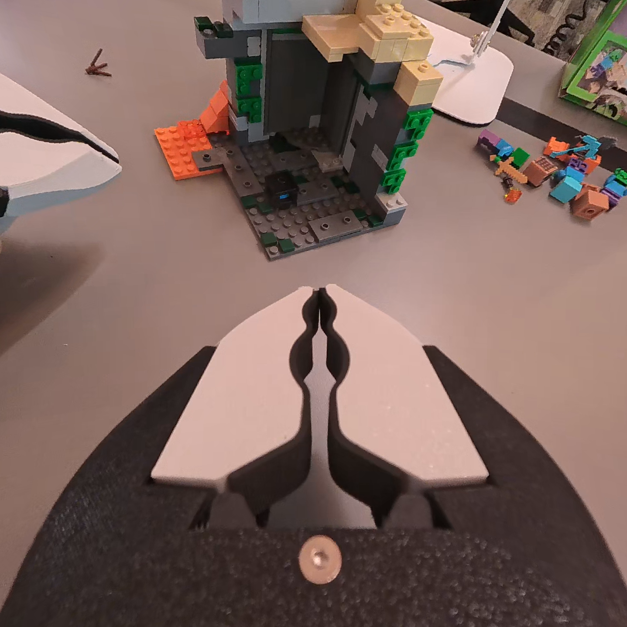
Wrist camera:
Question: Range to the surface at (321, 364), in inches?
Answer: 7 inches

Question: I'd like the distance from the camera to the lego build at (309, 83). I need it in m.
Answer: 0.23 metres

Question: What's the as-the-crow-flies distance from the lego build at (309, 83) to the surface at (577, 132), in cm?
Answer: 28 centimetres

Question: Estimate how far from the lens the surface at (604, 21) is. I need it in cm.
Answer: 33 centimetres

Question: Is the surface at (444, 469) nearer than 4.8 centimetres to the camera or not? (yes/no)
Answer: no

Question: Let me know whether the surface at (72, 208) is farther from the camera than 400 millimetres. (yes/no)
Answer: no

